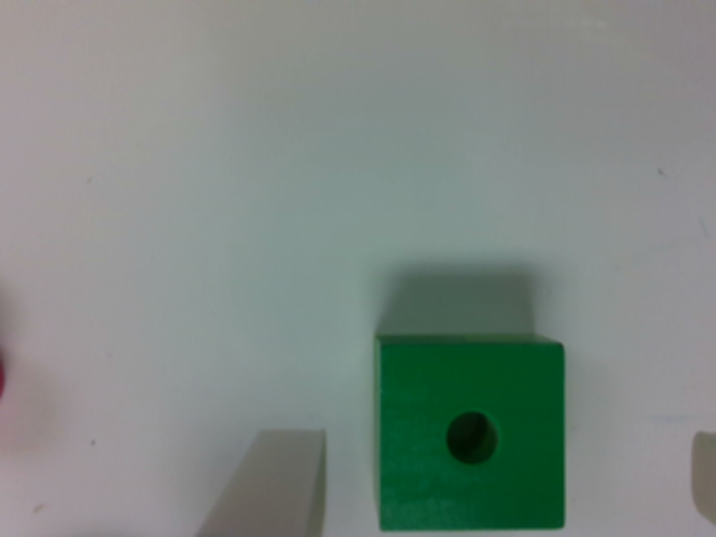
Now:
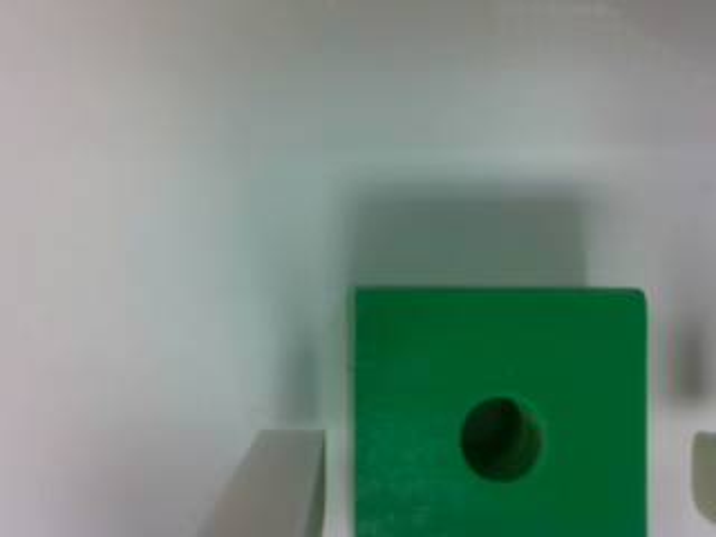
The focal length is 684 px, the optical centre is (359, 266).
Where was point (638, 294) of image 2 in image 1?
[559, 346]
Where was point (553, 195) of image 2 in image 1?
[513, 272]
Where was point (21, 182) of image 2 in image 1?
[160, 266]
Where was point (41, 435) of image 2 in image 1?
[173, 432]
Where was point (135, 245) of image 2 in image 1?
[233, 307]
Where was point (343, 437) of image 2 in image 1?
[370, 435]
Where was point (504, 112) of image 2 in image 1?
[479, 217]
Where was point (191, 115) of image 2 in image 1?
[270, 220]
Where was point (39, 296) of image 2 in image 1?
[171, 341]
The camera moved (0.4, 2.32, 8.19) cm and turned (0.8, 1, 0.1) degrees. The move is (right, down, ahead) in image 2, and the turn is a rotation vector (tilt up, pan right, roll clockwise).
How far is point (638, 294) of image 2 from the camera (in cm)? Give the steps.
In image 1: (559, 346)
Lens distortion: small
Without the rotation = (559, 346) rotated by (-0.8, -1, -0.1) degrees = (547, 355)
Parallax in x = 547 - 638 = -91 px
Pixels from centre = 547 - 359 = 188 px
Depth = (focal length * move right - pixels from centre * move ahead) / parallax = (684 * 0.4 - 188 * 8.19) / (-91) = (273.6 - 1539.72) / (-91) = -1266.12 / (-91) = 13.9 cm
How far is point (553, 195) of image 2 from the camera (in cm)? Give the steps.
In image 1: (513, 272)
Lens distortion: small
Without the rotation = (513, 272) rotated by (-0.8, -1, -0.1) degrees = (501, 281)
Parallax in y = 281 - 195 = 86 px
Pixels from centre = 281 - 266 = 15 px
Depth = (focal length * move down - pixels from centre * move ahead) / parallax = (684 * 2.32 - 15 * 8.19) / 86 = (1586.88 - 122.85) / 86 = 1464.03 / 86 = 17.0 cm
